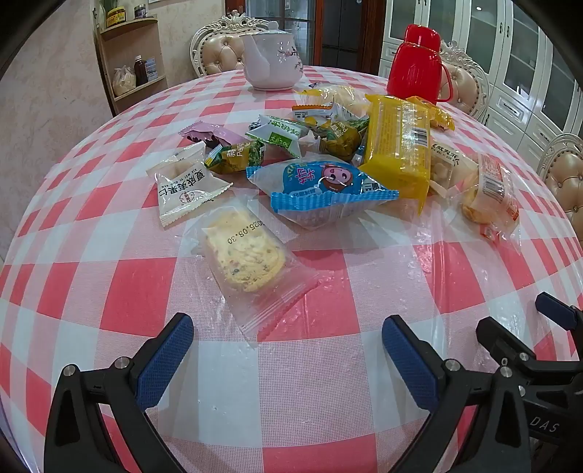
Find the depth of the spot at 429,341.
4.1 in, roughly.

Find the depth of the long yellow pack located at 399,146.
5.7 in, roughly.

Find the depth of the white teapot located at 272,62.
12.5 in, roughly.

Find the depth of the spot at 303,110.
7.6 in, roughly.

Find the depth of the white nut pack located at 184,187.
6.6 in, roughly.

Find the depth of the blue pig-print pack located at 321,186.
4.9 in, roughly.

